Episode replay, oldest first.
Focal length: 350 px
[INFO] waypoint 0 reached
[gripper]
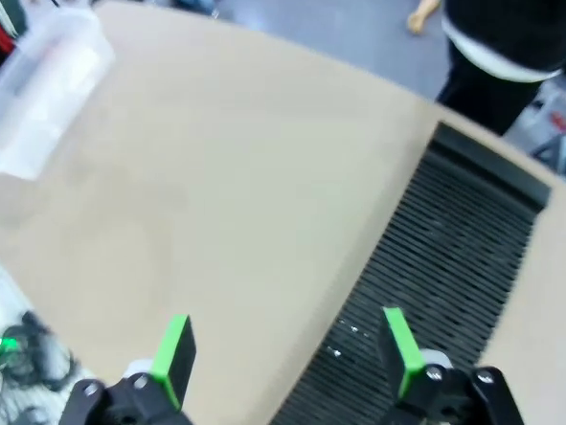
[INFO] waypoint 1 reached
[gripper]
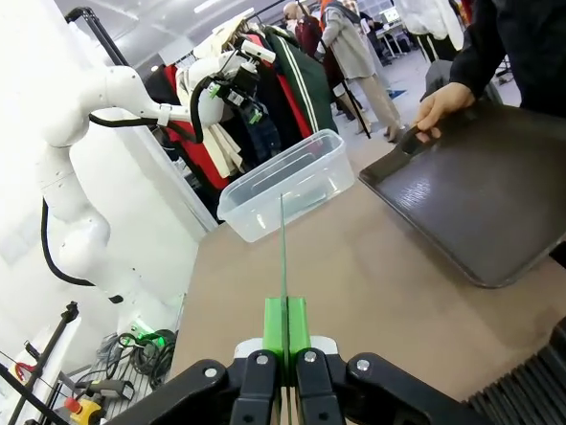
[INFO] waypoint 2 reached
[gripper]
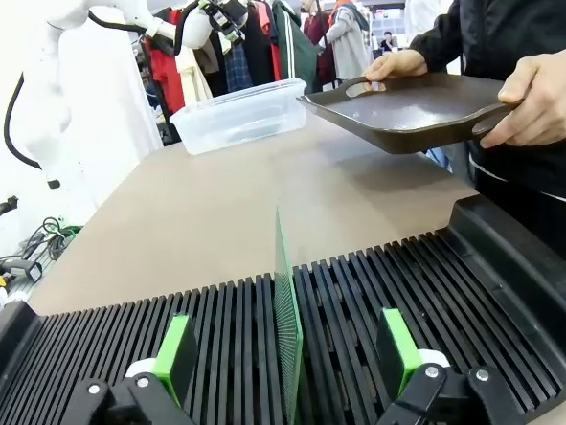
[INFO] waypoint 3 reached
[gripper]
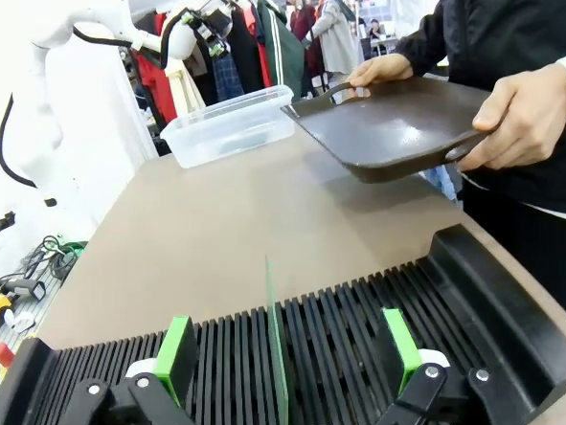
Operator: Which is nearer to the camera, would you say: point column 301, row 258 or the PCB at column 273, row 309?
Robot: The PCB at column 273, row 309.
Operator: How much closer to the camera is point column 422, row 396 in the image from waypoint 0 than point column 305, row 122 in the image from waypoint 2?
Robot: 71.4 centimeters.
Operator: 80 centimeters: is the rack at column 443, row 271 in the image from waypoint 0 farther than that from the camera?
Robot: No.
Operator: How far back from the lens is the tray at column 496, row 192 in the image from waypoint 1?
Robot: Approx. 38.2 centimeters.
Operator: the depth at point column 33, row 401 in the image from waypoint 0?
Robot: Approx. 55.0 centimeters.
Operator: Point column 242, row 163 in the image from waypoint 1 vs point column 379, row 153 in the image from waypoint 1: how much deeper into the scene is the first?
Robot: Approx. 119.5 centimeters.
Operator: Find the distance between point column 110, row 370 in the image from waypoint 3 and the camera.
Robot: Approx. 26.8 centimeters.
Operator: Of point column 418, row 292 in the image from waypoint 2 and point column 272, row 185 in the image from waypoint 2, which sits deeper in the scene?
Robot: Point column 272, row 185 in the image from waypoint 2.
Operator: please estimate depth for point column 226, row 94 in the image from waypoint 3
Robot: Approx. 187.7 centimeters.
